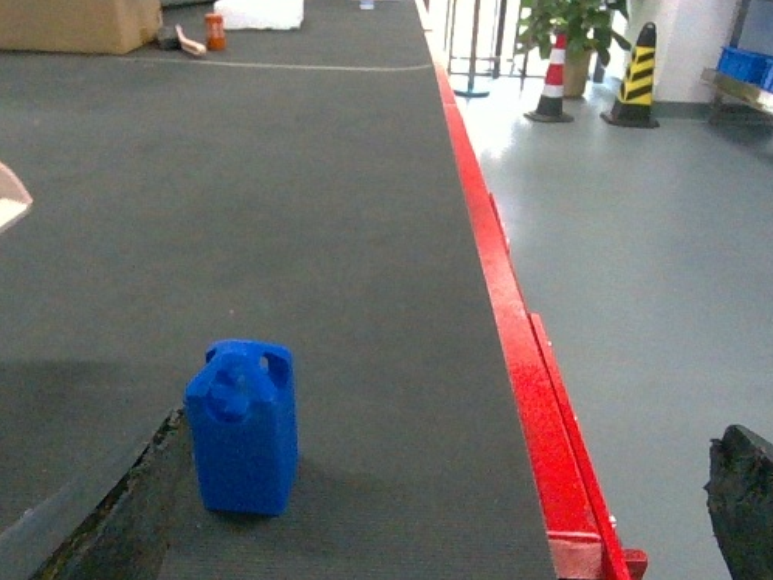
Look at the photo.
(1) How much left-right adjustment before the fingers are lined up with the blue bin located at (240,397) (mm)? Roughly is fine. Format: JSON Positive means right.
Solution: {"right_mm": -79}
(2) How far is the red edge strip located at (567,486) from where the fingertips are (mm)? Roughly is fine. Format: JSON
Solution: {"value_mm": 298}
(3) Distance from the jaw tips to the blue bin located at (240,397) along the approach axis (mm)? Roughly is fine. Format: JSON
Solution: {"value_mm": 151}
